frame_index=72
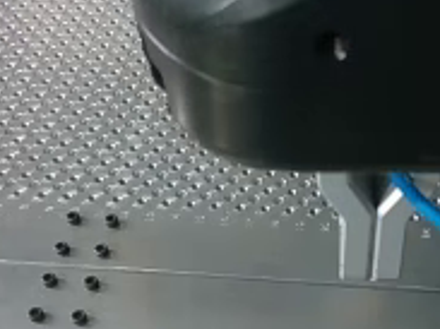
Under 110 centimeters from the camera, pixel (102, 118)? Yes.
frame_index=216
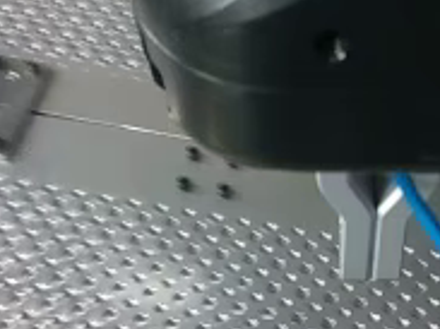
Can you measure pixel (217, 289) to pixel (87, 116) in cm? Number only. 18.8
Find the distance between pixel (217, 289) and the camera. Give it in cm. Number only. 49.0
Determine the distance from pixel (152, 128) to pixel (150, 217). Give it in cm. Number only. 8.7
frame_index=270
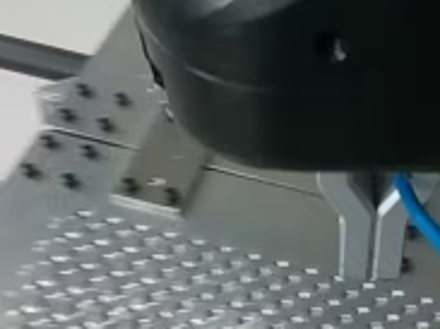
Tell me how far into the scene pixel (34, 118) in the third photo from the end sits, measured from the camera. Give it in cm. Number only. 68.5
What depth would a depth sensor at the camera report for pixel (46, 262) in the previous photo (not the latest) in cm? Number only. 50.7
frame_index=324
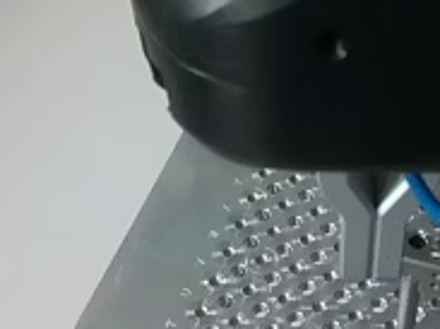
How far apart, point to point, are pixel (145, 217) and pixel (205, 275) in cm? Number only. 5.6
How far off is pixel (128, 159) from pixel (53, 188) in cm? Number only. 5.4
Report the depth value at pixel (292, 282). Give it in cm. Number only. 39.2
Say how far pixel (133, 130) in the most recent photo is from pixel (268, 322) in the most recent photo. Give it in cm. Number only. 21.7
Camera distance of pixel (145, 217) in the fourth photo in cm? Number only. 43.6
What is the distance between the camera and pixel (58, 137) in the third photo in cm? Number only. 56.3
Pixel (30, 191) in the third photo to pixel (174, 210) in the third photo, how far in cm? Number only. 10.0
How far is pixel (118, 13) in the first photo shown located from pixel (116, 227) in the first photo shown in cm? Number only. 29.4
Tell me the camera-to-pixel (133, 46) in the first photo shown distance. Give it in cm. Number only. 75.3
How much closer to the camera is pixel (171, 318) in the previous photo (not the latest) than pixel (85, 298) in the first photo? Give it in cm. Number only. 8.2
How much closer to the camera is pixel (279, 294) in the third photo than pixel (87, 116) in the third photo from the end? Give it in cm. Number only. 12.4
